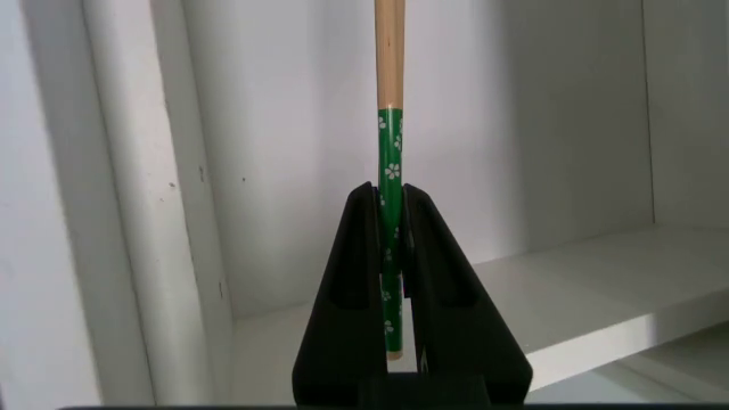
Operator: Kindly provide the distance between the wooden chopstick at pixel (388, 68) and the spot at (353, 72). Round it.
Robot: 17cm
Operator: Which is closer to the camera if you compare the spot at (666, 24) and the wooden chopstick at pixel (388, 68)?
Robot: the wooden chopstick at pixel (388, 68)
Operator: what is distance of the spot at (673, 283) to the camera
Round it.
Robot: 21cm
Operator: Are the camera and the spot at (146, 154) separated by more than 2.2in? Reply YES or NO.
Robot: YES
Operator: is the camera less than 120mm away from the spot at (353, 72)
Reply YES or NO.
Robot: NO
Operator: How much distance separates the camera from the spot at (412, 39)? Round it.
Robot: 27cm
